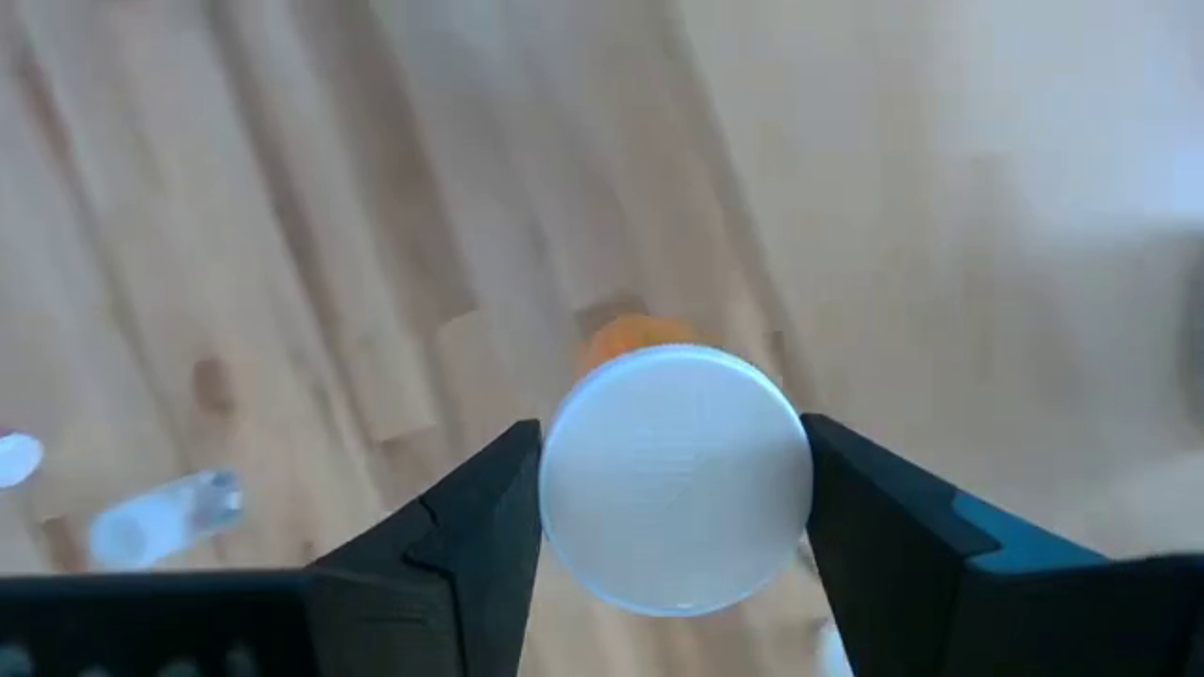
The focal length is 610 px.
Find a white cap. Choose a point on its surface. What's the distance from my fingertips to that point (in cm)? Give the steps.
Where the fingertips would meet: at (673, 443), depth ≈ 10.9 cm
White cap: at (674, 467), depth ≈ 9.3 cm
Forward = object depth - fingertip depth = 9.3 - 10.9 = -1.6 cm
Right of the fingertips ≈ -0.1 cm
Down from the fingertips ≈ 0.1 cm
Distance = √(forward² + right² + down²) = √((-1.6)² + (-0.1)² + 0.1²) = 1.6 cm
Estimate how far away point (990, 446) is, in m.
0.182
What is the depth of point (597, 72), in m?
0.330
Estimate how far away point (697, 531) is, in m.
0.094
